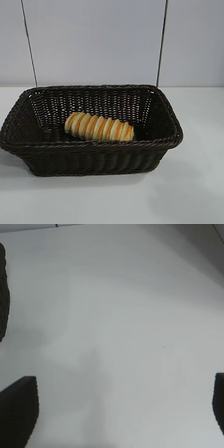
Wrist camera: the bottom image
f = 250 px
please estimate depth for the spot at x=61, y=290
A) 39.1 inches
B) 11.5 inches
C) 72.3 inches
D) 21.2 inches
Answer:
D
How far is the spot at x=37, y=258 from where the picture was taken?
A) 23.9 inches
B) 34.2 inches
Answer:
A
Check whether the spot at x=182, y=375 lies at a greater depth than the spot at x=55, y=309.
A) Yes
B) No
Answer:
B
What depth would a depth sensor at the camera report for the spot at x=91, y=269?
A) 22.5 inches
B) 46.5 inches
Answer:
A
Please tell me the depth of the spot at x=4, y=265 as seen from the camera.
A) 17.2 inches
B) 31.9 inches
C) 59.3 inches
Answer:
A
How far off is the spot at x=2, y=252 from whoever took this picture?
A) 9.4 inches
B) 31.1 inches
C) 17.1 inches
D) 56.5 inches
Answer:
C
